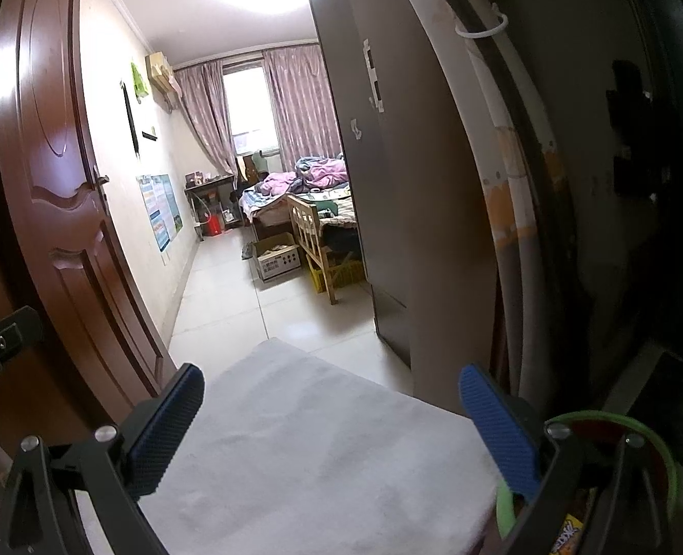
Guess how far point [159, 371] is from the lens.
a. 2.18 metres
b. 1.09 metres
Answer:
b
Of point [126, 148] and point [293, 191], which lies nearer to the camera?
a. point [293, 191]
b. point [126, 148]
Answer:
b
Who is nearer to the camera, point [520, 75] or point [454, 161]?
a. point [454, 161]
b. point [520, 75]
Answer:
b
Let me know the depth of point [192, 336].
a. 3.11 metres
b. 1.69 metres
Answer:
b
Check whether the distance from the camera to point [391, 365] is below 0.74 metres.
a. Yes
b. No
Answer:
b
